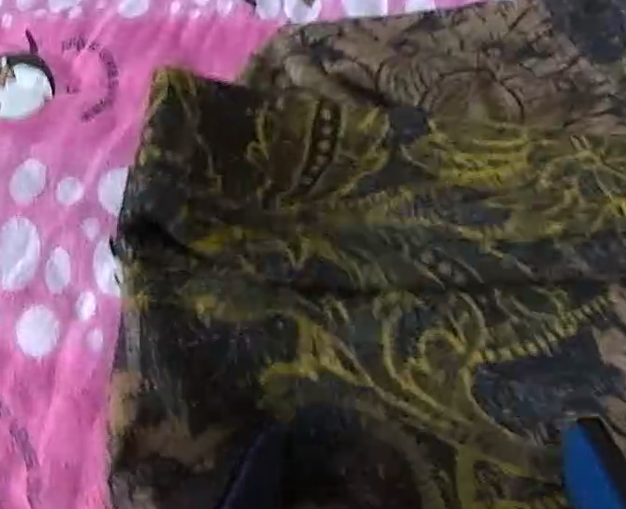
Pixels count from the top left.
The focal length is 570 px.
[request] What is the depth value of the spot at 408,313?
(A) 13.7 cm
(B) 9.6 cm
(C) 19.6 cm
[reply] A
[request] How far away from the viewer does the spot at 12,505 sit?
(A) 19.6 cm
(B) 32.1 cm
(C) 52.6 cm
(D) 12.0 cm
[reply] D
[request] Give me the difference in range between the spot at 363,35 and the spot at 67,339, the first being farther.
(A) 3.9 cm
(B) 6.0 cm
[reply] A
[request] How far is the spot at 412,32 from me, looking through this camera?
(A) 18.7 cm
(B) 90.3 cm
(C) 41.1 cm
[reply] A
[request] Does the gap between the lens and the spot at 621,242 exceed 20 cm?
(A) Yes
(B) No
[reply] B
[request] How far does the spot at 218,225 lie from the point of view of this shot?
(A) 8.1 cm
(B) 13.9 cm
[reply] B
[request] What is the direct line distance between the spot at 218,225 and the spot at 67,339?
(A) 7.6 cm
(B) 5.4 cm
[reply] B
